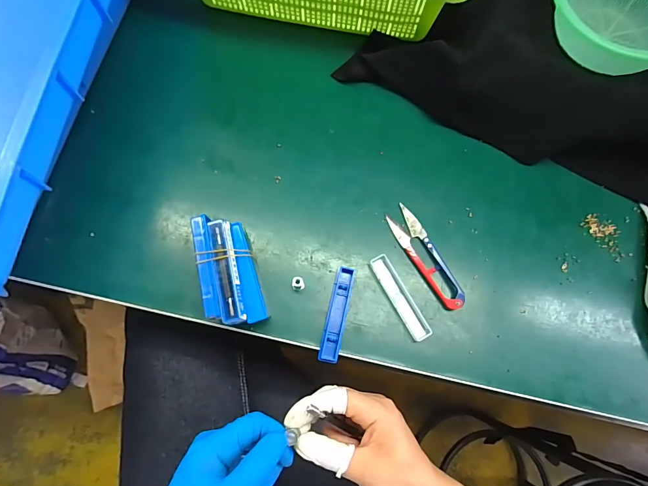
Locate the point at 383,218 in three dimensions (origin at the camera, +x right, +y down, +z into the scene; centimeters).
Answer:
(6.4, -2.4, 38.6)

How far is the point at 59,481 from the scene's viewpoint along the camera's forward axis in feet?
3.274

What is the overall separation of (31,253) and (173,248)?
0.385ft

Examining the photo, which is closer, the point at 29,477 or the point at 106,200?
the point at 106,200

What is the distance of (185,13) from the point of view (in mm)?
452

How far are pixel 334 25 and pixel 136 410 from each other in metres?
0.494

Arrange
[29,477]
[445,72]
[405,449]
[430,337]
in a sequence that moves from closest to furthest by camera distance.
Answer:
[405,449] < [430,337] < [445,72] < [29,477]

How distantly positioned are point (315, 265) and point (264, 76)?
0.728ft

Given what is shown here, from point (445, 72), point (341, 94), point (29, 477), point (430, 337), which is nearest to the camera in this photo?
point (430, 337)

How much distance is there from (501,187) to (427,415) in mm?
898

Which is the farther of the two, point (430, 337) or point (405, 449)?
point (430, 337)

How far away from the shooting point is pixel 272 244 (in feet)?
1.231

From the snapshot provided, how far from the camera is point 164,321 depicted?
425 mm

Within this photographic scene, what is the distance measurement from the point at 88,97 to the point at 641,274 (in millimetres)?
613

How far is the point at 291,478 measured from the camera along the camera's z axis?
1.363 feet

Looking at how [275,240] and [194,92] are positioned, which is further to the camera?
[194,92]

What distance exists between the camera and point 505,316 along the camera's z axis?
1.171 feet

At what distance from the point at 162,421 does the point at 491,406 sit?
0.976m

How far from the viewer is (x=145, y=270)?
0.364 metres

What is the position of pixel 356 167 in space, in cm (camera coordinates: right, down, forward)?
(3.7, -7.9, 40.5)

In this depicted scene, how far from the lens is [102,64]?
42.4cm

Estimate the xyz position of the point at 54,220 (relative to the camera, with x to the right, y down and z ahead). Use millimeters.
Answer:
(-245, -19, 374)

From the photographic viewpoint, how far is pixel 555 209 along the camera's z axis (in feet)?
1.317
